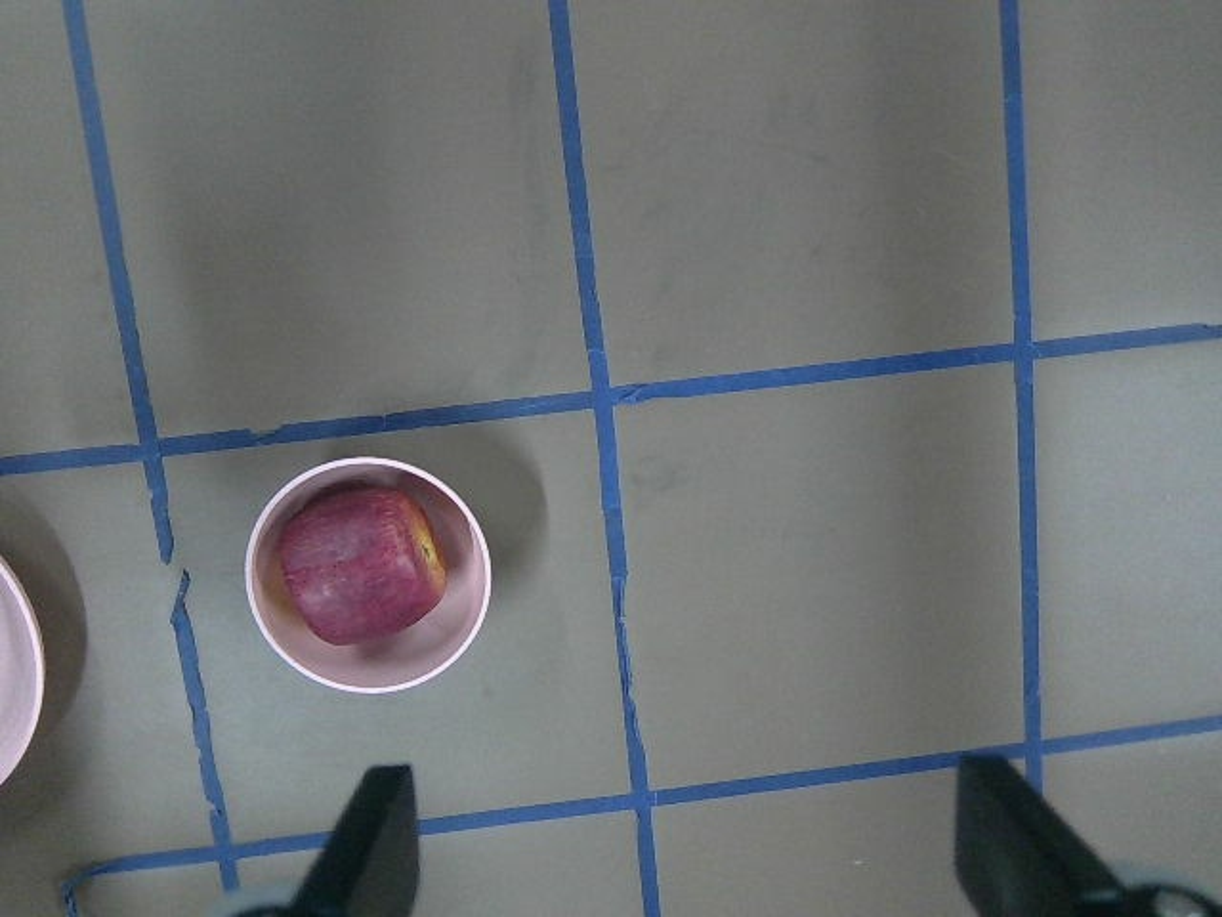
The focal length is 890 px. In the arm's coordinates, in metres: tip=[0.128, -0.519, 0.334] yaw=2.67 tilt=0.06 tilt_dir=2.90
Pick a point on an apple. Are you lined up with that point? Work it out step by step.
Apple: pixel (363, 564)
Going straight down, the gripper lands at: (606, 512)
Gap right in the picture ~ -0.119 m
Gap up in the picture ~ -0.013 m
Picture right, in the arm's axes = (cos(yaw), sin(yaw)) = (cos(2.67), sin(2.67)) = (-0.891, 0.454)
Picture up, in the arm's axes = (-sin(yaw), cos(yaw)) = (-0.454, -0.891)
Move = gap right * picture right + gap up * picture up = -0.119 * (-0.891, 0.454) + (-0.013) * (-0.454, -0.891) = (0.112, -0.042) m
Goal = tip + move = (0.128, -0.519) + (0.112, -0.042) = (0.240, -0.561) m
Length of the move = sqrt(0.112**2 + (-0.042)**2) = 0.120 m
Lined up (within 0.02 m)? 0.120 >= 0.02, so no
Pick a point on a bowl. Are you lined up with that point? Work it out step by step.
Bowl: pixel (409, 658)
Going straight down, the gripper lands at: (606, 512)
Gap right in the picture ~ -0.104 m
Gap up in the picture ~ -0.067 m
Picture right, in the arm's axes = (cos(yaw), sin(yaw)) = (cos(2.67), sin(2.67)) = (-0.891, 0.454)
Picture up, in the arm's axes = (-sin(yaw), cos(yaw)) = (-0.454, -0.891)
Move = gap right * picture right + gap up * picture up = -0.104 * (-0.891, 0.454) + (-0.067) * (-0.454, -0.891) = (0.123, 0.012) m
Goal = tip + move = (0.128, -0.519) + (0.123, 0.012) = (0.251, -0.507) m
Length of the move = sqrt(0.123**2 + 0.012**2) = 0.124 m
Lined up (within 0.02 m)? 0.124 >= 0.02, so no
